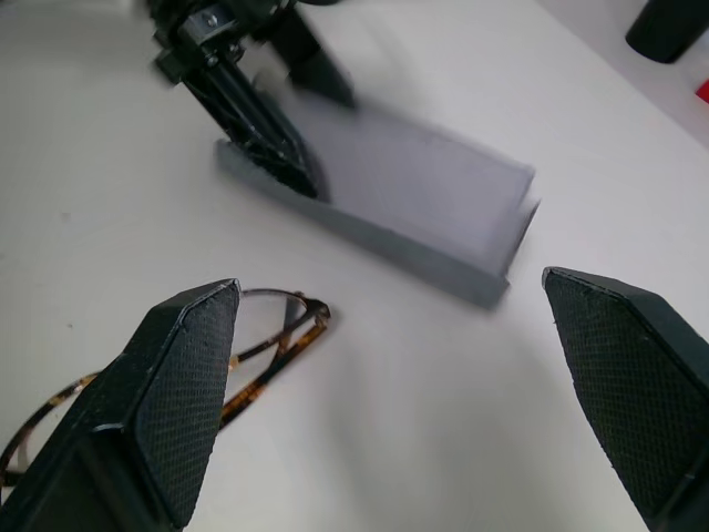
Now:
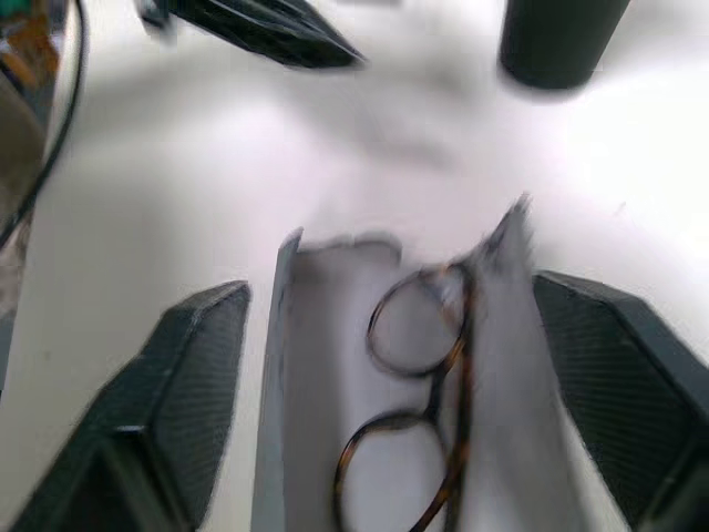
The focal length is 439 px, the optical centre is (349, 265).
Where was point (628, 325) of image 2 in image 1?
on the gripper
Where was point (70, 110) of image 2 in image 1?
out of view
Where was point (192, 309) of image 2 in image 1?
on the gripper
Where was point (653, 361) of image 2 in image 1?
on the gripper
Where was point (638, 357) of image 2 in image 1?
on the gripper
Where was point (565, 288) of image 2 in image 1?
on the gripper
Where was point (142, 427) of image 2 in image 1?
on the gripper
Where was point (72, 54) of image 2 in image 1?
out of view
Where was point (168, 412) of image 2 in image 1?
on the gripper
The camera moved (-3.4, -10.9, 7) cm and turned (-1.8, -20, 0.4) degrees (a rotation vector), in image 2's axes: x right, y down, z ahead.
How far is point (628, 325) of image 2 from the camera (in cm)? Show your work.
Same point in image 1: it moves with the camera, so can't triangulate
Depth by eye ≈ 6.9 cm
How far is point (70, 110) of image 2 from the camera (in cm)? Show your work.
Same point in image 1: out of view, so can't triangulate
Depth by eye ≈ 29.9 cm
